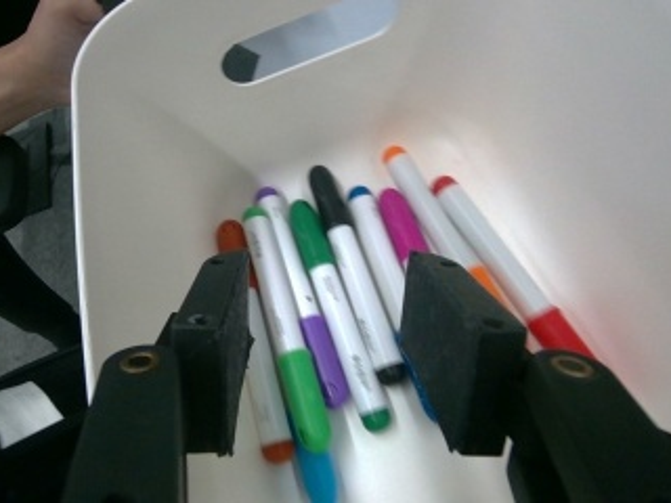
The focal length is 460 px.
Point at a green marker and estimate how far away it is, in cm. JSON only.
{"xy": [370, 399], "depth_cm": 21.9}
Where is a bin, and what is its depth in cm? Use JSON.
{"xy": [552, 99], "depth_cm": 19.7}
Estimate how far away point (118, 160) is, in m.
0.17
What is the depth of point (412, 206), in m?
0.25
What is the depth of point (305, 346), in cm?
23.2
